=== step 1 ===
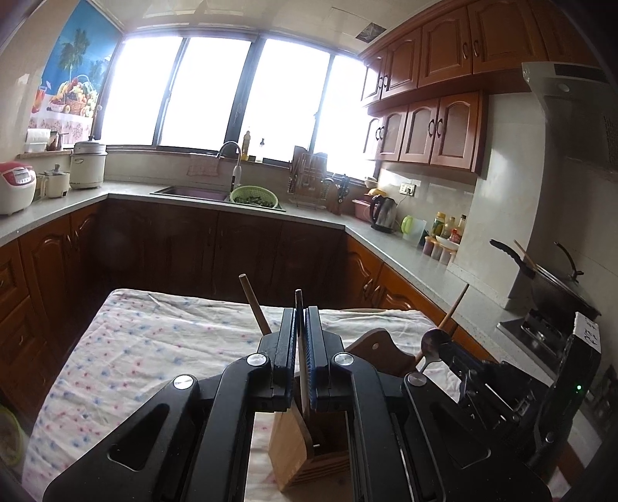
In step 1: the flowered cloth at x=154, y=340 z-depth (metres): 0.32
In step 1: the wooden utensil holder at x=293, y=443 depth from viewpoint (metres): 0.14
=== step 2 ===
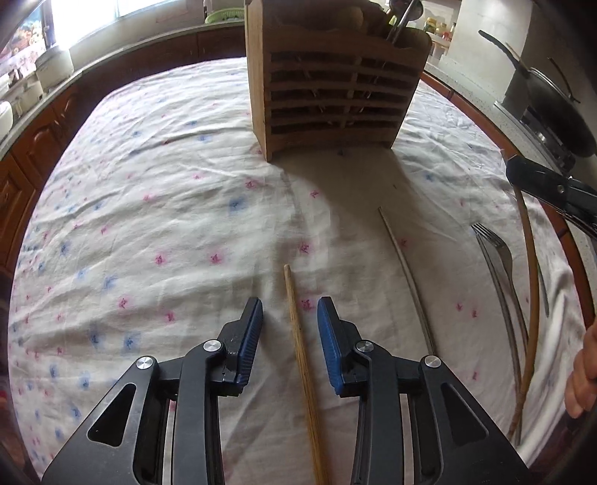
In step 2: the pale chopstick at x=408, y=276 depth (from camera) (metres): 0.14
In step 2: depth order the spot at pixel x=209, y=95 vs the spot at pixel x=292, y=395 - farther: spot at pixel x=209, y=95
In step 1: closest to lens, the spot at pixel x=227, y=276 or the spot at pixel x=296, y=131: spot at pixel x=227, y=276
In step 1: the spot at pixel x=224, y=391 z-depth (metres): 0.06
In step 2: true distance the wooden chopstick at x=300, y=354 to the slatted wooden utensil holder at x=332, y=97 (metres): 0.18
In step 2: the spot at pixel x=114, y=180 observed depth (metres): 0.17
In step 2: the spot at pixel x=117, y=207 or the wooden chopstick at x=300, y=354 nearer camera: wooden chopstick at x=300, y=354
